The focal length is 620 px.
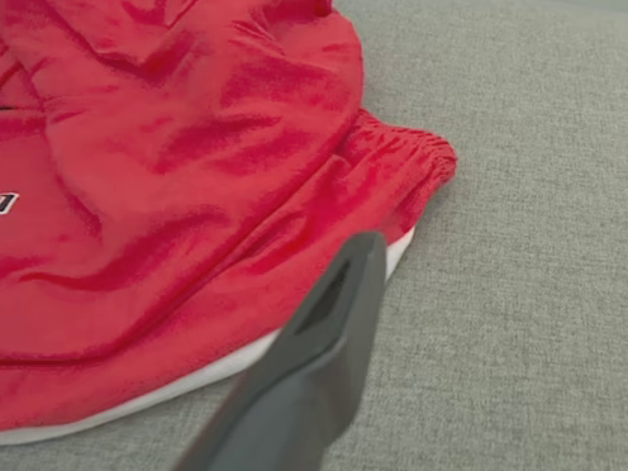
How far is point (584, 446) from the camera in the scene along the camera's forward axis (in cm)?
15.9

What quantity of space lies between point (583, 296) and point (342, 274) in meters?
0.13

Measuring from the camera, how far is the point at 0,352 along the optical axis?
177mm

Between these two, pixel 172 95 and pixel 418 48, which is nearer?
pixel 172 95

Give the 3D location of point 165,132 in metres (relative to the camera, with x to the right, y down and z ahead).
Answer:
(-0.045, -0.033, 0.214)

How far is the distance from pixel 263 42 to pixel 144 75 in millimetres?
52

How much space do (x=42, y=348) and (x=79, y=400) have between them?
0.65 inches

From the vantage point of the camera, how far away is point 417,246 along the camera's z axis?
0.693 feet

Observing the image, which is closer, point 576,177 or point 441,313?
point 441,313

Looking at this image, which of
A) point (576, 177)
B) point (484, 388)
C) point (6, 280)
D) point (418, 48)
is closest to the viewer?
point (484, 388)

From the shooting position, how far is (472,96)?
10.62 inches

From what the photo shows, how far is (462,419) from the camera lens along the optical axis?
169mm

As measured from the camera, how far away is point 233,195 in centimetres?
19.3

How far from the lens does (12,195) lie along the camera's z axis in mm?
233

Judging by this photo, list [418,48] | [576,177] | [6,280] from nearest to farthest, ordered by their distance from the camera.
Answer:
1. [6,280]
2. [576,177]
3. [418,48]

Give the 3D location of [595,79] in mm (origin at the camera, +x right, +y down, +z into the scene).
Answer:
(135, -78, 278)

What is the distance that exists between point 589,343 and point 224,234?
0.11 meters

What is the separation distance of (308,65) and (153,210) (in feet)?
0.23

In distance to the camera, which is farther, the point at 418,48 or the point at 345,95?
the point at 418,48

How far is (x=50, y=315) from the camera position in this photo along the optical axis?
18.9cm

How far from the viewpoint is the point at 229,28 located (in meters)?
0.21

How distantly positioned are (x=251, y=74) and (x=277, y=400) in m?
0.15

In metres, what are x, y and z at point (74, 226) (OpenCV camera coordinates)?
(-0.071, -0.003, 0.216)
